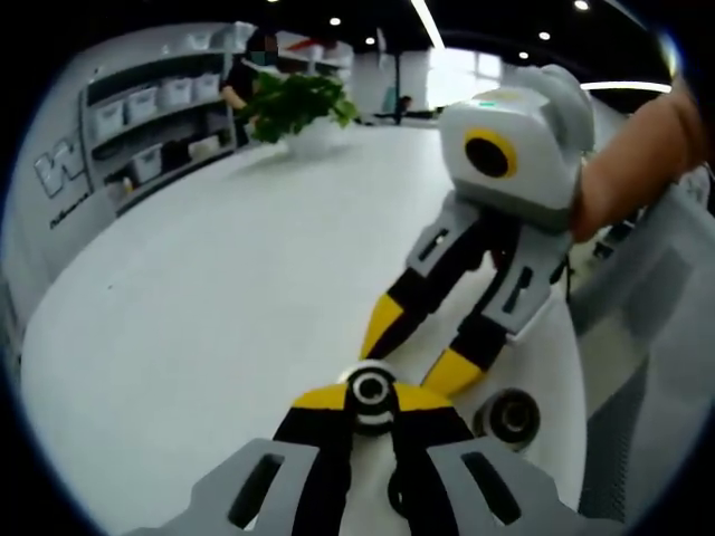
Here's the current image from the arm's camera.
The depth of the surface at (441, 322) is 17.8 cm.
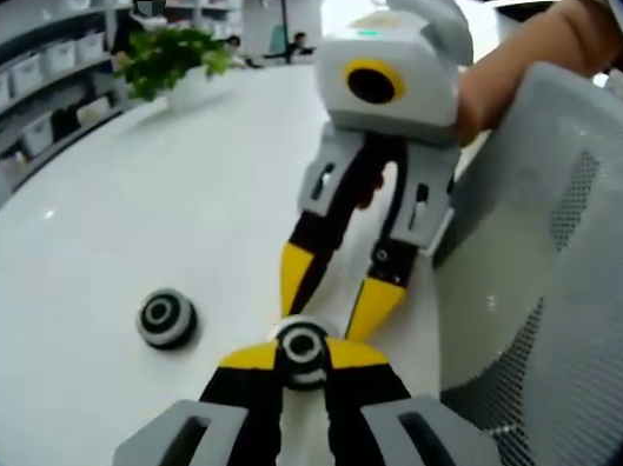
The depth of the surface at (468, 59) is 8.2 cm.
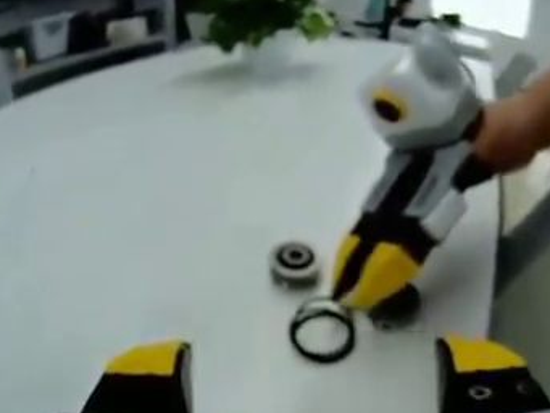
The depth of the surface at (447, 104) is 19.6 cm.
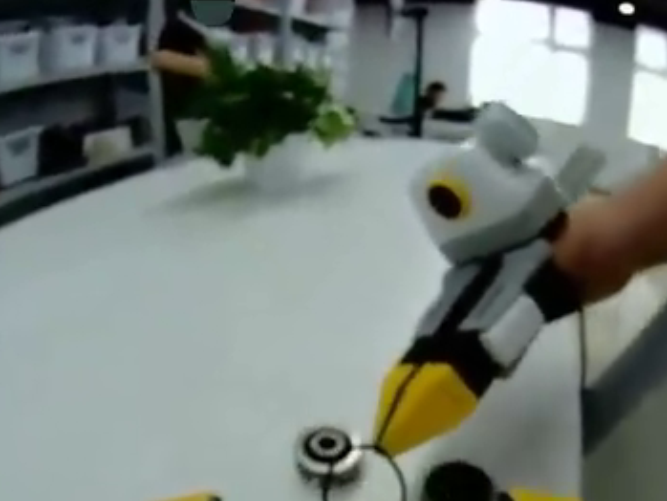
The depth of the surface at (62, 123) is 216.2 cm.
